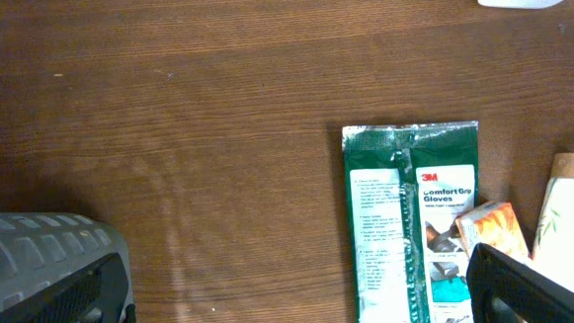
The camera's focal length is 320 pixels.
Which object has the greater depth, pixel (38, 277) or pixel (207, 121)? -> Pixel (207, 121)
Depth of pixel (262, 201) from the viewer? -> 34.5 cm
Estimate how far from the lens pixel (38, 58) is. -> 36.2 cm
the camera and pixel (83, 145) less than 25 cm apart? Write 1 for yes and 0 for no. -> 0
I want to know how far pixel (120, 159) is from the camera. -> 35.2 cm
